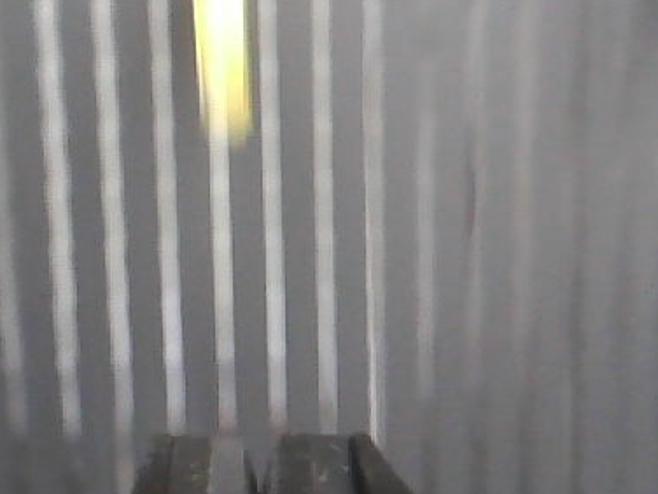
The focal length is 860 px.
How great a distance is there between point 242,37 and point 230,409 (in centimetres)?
11.3

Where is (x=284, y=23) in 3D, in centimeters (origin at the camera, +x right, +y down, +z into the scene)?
(-1.3, -6.6, 25.8)

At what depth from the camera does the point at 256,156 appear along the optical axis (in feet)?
0.853

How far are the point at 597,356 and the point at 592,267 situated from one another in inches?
1.18

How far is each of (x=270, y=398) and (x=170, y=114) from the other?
93 millimetres

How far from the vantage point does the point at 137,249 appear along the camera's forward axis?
0.256m

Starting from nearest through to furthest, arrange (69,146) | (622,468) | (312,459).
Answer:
(312,459) < (69,146) < (622,468)

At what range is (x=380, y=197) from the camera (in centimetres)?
26.9

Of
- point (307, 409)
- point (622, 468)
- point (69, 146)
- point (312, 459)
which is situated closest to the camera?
point (312, 459)

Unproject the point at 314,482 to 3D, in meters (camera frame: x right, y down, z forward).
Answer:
(-0.002, 0.027, 0.099)

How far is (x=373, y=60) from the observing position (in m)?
0.264

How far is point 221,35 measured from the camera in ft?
0.834

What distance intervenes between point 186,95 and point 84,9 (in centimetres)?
3.7

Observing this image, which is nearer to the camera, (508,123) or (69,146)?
(69,146)

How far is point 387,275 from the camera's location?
27.3 cm

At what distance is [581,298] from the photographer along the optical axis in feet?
0.945

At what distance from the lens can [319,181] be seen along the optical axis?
265 millimetres

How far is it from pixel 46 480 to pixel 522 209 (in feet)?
0.559

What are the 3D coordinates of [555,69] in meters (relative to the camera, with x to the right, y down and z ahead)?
(0.070, -0.055, 0.277)

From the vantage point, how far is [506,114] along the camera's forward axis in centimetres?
27.5

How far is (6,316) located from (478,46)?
0.164 meters

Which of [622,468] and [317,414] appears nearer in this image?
[317,414]
